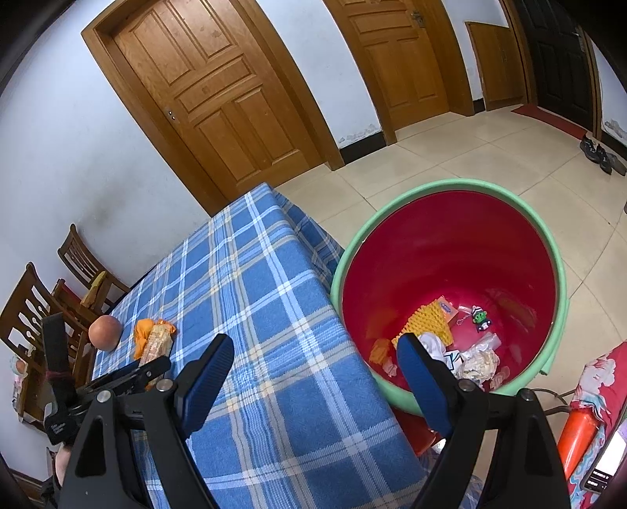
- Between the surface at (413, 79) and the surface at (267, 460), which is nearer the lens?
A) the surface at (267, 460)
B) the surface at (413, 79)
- A) the surface at (267, 460)
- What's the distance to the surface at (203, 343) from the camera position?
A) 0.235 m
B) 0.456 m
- A) 0.235 m
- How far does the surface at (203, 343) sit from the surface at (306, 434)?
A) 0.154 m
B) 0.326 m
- A) 0.154 m
